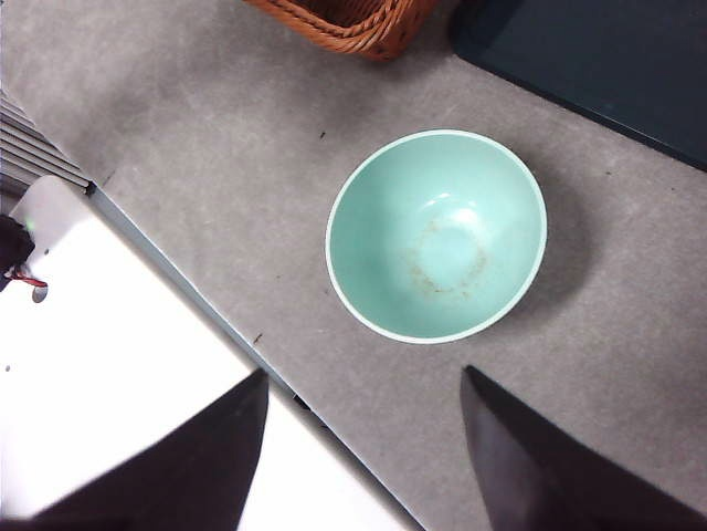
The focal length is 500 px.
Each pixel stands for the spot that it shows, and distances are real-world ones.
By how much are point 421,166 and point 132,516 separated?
26.4 centimetres

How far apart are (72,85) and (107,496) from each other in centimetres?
54.7

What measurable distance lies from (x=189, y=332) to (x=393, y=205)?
183mm

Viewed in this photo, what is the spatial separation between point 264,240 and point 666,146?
265 millimetres

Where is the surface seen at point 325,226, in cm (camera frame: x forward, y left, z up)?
(35.7, 2.7, 2.7)

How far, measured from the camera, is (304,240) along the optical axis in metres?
0.360

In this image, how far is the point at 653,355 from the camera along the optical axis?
0.263m

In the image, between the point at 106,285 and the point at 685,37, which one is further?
the point at 106,285

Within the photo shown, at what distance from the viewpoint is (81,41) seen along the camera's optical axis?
51.9cm

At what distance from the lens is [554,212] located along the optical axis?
302mm

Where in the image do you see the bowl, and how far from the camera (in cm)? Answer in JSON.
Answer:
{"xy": [436, 235], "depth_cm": 32.3}

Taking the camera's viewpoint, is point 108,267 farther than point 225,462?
Yes

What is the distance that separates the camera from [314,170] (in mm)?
372

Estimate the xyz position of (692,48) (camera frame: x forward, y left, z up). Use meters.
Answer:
(0.291, -0.193, 0.126)

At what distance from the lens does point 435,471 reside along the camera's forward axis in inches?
11.29

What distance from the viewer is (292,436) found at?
32.4 centimetres

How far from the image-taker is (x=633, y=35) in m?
0.306

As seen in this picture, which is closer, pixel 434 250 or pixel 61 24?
pixel 434 250
